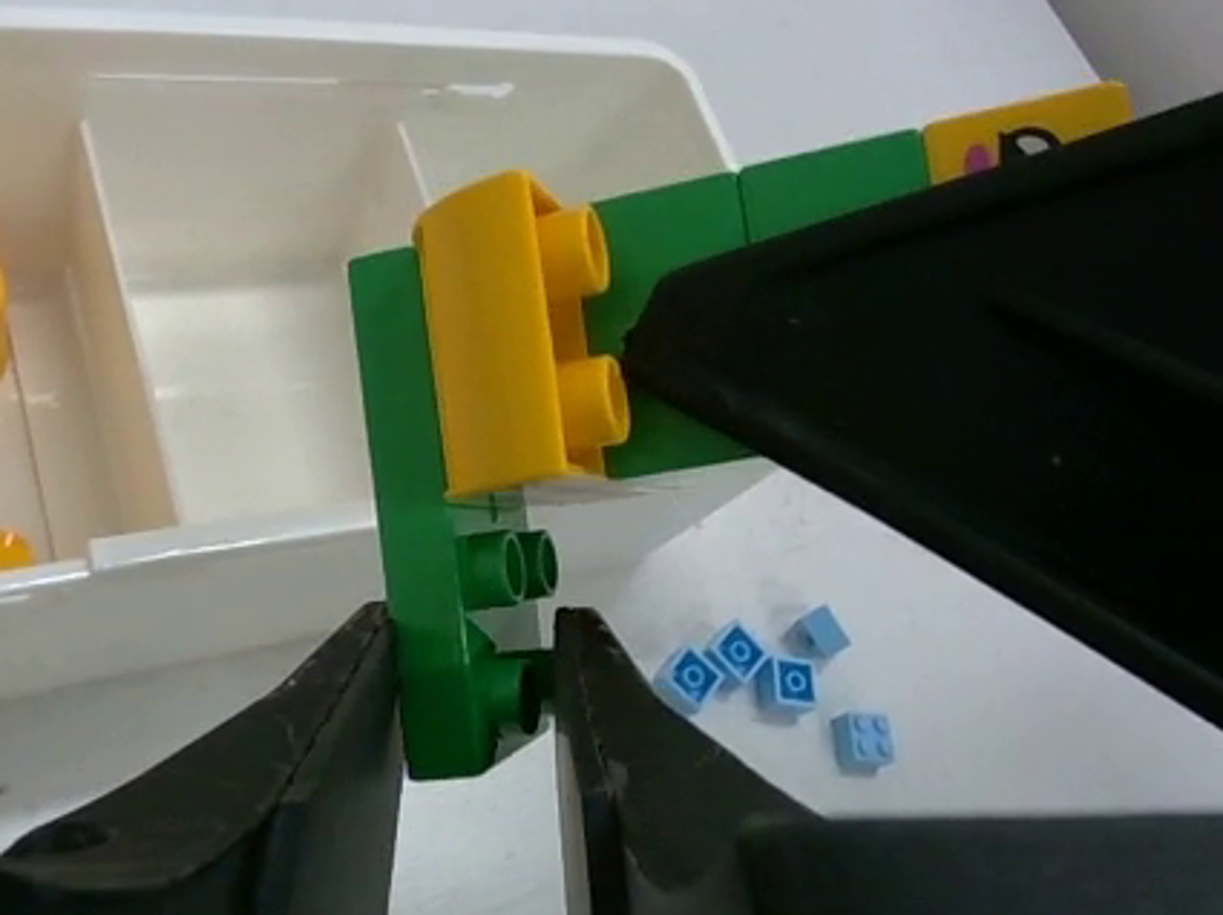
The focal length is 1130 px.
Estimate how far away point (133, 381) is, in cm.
26.4
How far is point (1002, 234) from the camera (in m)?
0.104
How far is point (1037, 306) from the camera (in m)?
0.102
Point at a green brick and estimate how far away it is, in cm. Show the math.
Position in the image: (812, 188)
Opposite edges: (744, 206), (926, 161)
Apparent span = √((926 − 744)² + (206 − 161)²) = 187 px
Physical span ≈ 2.0 cm
Depth = focal length × physical span / apparent span = 1130 × 2.0 / 187 = 12.1 cm
